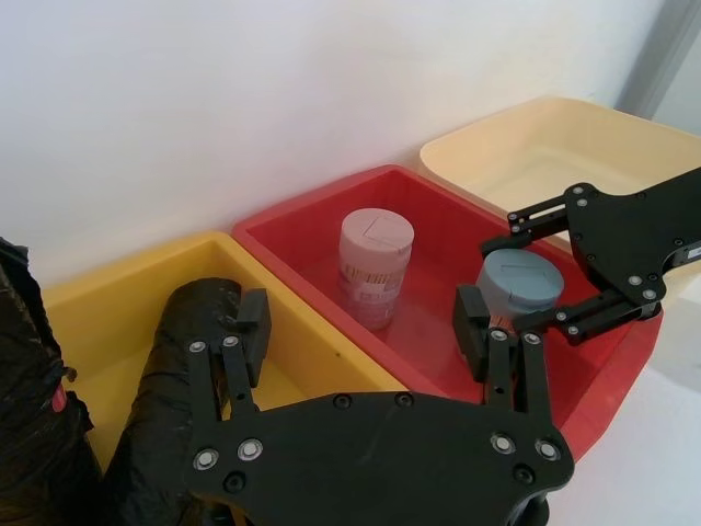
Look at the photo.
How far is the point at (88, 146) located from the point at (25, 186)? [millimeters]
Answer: Around 34mm.
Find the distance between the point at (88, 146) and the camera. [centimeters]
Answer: Maybe 22cm.
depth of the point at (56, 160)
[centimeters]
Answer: It's roughly 21cm from the lens.
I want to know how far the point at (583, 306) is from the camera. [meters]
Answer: 0.23m or so.
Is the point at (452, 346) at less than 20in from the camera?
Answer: Yes
